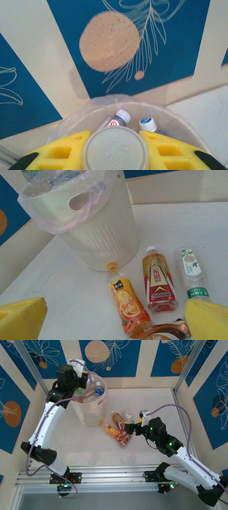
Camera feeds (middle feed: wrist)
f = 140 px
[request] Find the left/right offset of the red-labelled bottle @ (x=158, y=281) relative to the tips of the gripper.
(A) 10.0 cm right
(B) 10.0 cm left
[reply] (A) 10.0 cm right
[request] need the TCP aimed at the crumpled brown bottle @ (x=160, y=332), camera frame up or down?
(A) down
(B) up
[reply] (A) down
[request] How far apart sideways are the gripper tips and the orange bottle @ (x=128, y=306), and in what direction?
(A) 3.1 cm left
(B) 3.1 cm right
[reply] (B) 3.1 cm right
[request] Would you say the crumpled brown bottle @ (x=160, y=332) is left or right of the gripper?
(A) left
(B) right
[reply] (B) right
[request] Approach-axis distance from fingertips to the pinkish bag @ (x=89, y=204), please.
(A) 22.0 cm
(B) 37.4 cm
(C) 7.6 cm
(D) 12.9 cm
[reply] (A) 22.0 cm
